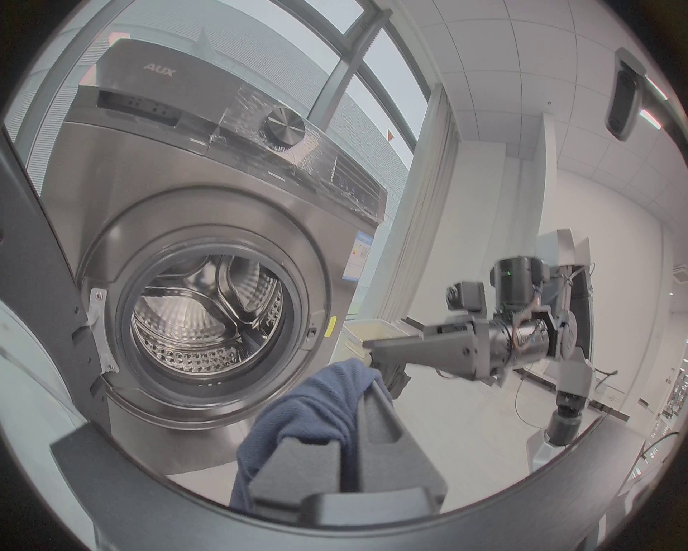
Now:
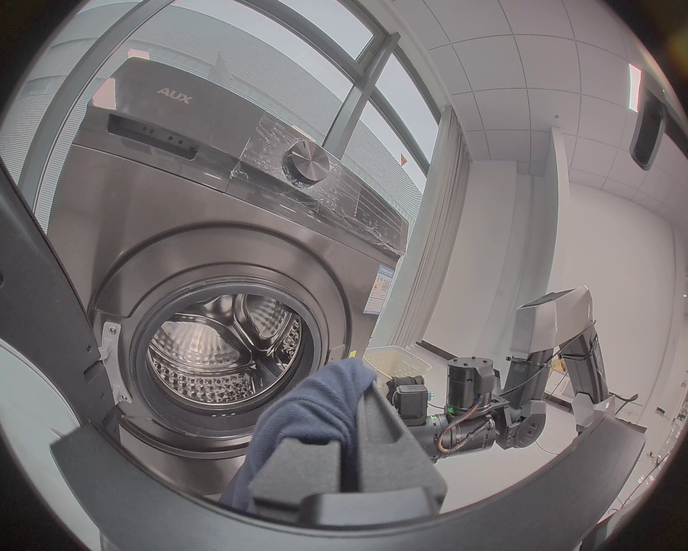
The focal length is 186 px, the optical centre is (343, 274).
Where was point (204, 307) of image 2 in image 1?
[188, 279]
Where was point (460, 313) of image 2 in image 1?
[444, 290]
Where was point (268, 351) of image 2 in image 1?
[253, 324]
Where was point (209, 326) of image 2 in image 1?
[194, 300]
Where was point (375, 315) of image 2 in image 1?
[354, 282]
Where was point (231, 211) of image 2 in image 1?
[211, 174]
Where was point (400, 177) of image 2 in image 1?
[386, 153]
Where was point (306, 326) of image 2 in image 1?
[287, 291]
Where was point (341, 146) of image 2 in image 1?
[325, 119]
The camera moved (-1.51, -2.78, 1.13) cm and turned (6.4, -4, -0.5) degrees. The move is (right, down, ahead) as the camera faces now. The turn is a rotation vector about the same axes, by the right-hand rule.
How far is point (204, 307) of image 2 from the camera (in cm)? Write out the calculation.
In image 1: (188, 279)
Lens distortion: too large to triangulate
Estimated depth ≈ 43.3 cm
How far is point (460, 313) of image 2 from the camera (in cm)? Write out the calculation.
In image 1: (444, 290)
Lens distortion: too large to triangulate
Estimated depth ≈ 206.4 cm
